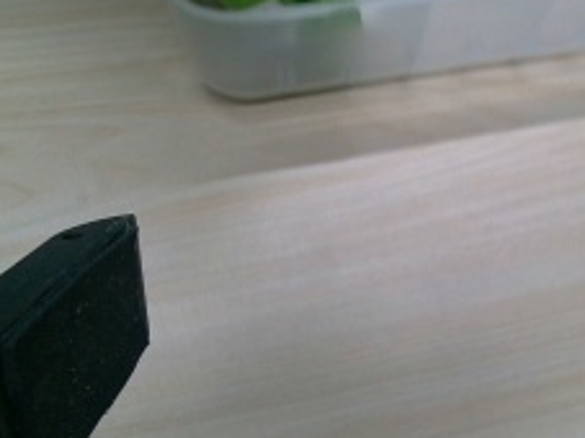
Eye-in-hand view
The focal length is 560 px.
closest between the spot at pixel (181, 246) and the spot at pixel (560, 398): the spot at pixel (560, 398)
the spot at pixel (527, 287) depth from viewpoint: 7in
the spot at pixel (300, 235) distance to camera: 8in
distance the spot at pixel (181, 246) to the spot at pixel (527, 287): 5in
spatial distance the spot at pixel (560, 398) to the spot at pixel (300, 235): 4in
